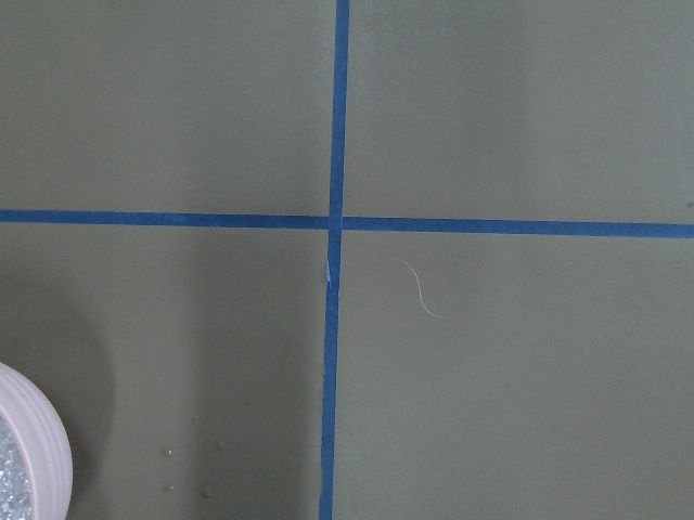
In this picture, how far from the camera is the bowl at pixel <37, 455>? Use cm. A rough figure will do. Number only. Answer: 30
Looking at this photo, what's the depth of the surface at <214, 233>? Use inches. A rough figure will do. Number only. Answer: 15
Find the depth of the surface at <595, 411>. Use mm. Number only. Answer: 365
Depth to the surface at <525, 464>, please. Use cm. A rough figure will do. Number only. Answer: 37
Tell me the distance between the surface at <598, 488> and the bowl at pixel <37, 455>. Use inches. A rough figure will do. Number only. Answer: 15
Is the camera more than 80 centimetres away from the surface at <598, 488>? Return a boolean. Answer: false
